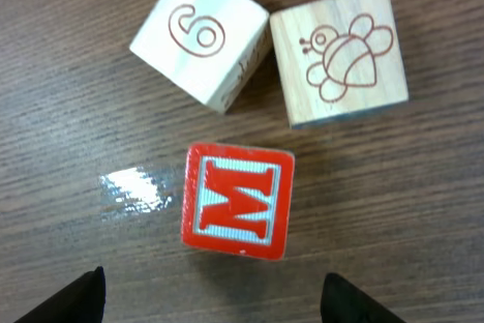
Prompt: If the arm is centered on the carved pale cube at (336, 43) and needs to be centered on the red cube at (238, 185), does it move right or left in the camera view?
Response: Left.

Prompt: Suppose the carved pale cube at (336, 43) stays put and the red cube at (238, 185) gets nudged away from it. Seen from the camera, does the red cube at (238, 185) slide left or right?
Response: Left.

